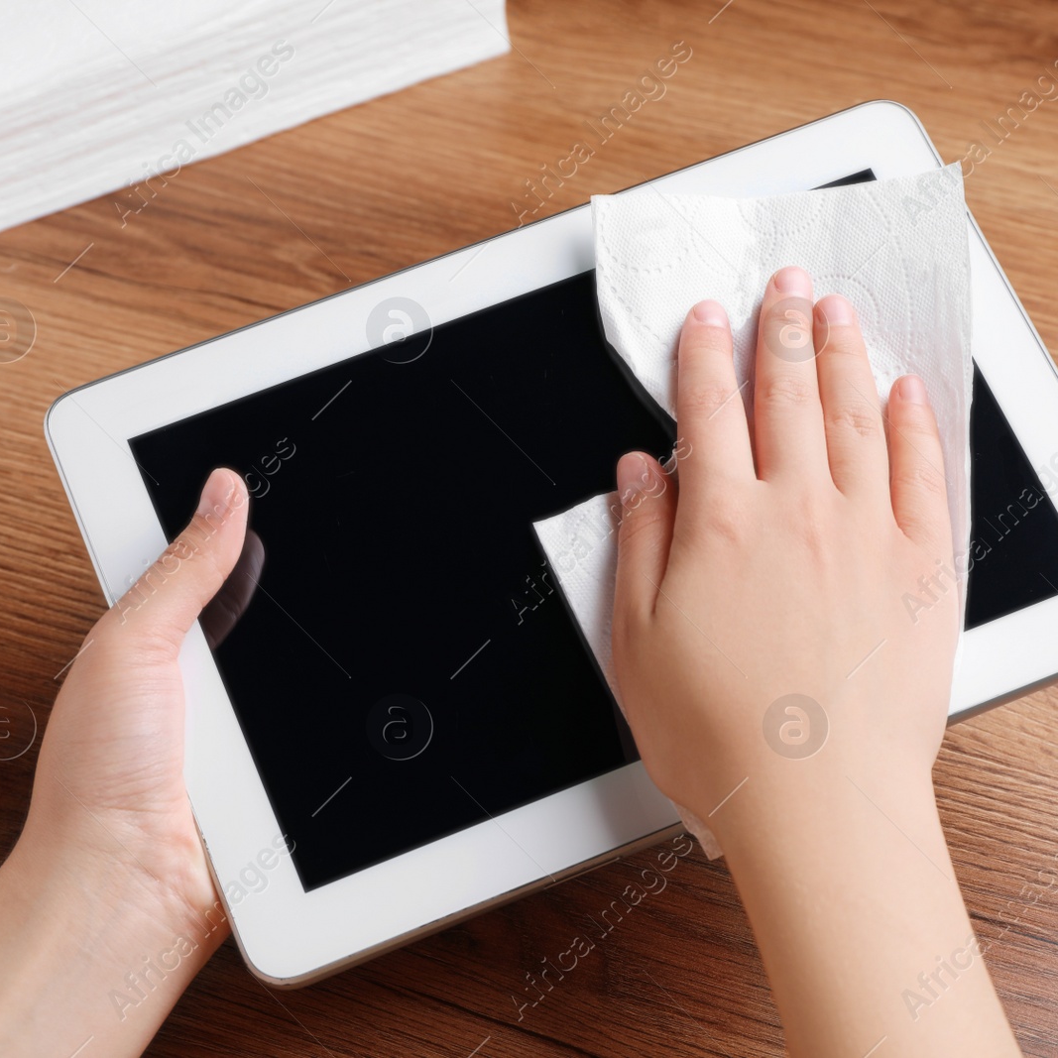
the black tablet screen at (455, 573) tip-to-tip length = 21.5 cm
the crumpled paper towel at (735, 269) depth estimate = 33.6 cm
